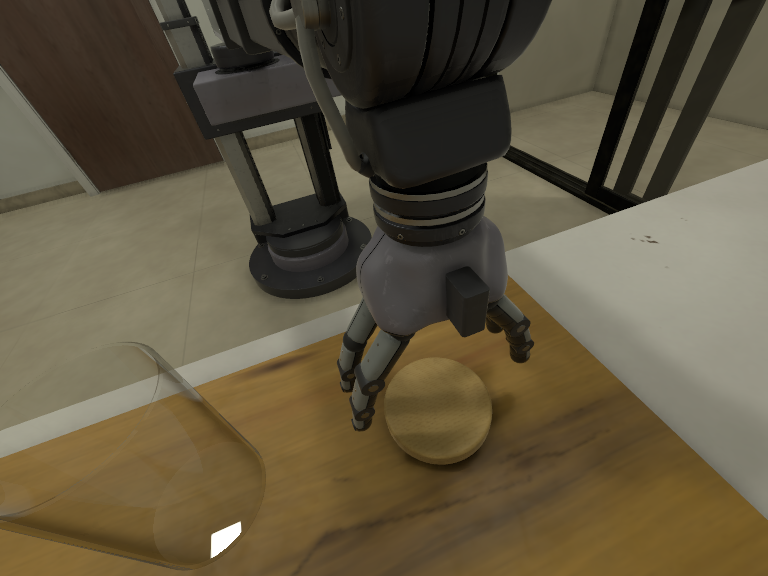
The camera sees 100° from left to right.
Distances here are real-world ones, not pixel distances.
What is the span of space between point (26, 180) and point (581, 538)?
3.061 metres

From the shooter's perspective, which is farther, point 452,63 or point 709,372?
point 709,372

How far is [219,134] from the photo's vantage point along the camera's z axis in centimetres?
95.8

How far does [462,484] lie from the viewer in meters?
0.275

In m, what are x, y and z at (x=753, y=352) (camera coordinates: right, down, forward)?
(0.391, 0.068, 0.344)

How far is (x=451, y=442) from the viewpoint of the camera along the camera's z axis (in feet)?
0.905

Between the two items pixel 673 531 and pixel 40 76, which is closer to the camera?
pixel 673 531

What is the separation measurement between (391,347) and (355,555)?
17.7cm

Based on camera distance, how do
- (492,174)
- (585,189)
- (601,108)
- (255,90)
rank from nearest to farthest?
(255,90) < (585,189) < (492,174) < (601,108)

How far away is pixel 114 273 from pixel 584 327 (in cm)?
171.4

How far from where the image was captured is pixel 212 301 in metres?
1.170

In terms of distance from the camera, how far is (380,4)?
0.088m

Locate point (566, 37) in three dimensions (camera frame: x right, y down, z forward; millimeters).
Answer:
(1132, -1553, 2016)

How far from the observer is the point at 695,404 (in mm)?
314

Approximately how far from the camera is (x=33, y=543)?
0.931 ft

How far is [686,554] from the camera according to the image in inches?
8.92

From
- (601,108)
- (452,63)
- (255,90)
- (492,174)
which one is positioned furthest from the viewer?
(601,108)

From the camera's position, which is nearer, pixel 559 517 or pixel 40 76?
pixel 559 517

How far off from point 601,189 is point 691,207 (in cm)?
81.7

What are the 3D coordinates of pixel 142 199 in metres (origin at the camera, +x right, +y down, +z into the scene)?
(-1.435, -0.526, 1.931)

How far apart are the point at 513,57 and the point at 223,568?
37.7cm

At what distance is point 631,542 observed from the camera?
9.24 inches

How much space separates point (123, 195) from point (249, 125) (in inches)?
63.16
